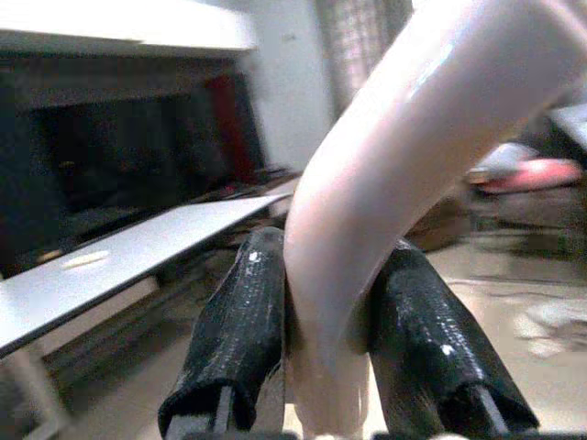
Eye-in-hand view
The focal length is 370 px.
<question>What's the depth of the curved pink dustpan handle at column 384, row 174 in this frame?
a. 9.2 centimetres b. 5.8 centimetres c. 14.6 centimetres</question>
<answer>b.</answer>
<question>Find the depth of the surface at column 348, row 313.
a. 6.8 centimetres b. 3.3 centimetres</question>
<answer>a.</answer>
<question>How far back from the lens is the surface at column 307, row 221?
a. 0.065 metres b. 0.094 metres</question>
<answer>a.</answer>
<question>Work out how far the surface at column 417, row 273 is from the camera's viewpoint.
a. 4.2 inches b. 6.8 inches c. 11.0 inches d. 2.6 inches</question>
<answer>d.</answer>
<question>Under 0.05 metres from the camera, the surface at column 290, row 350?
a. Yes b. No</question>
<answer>b.</answer>
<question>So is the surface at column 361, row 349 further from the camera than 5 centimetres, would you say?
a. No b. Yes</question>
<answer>b.</answer>
